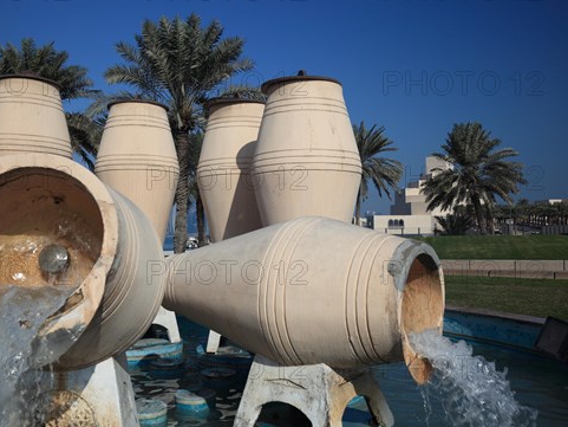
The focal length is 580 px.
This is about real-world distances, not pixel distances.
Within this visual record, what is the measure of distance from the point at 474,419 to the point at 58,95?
7.83 meters

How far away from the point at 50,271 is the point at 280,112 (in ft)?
13.1

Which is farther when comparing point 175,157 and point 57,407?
point 175,157

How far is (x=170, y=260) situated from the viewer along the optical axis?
8.29 metres

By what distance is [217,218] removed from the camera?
33.6 feet

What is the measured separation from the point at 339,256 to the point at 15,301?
120 inches

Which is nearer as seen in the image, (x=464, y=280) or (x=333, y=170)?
(x=333, y=170)

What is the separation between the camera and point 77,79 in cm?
2230

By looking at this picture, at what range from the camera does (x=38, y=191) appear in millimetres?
5682

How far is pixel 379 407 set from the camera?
6.92 m

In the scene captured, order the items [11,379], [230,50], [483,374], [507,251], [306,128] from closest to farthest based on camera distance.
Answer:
[11,379], [483,374], [306,128], [230,50], [507,251]

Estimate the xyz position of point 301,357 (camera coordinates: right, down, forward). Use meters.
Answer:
(0.19, 1.55, 6.20)

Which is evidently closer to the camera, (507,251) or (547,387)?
(547,387)

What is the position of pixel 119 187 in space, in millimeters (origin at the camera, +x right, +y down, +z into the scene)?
(-2890, -458, 10020)

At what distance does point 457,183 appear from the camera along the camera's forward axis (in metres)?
33.8

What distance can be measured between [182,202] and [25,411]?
16980mm

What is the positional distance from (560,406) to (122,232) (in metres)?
6.60

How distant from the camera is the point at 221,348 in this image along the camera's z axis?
11.5 meters

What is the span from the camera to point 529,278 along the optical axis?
21116mm

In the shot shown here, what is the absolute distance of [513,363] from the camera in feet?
34.7

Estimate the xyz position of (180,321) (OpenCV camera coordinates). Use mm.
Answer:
(-2806, 2898, 15435)

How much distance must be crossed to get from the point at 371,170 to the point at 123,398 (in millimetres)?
26544

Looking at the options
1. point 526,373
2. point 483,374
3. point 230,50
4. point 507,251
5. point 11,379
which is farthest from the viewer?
point 507,251
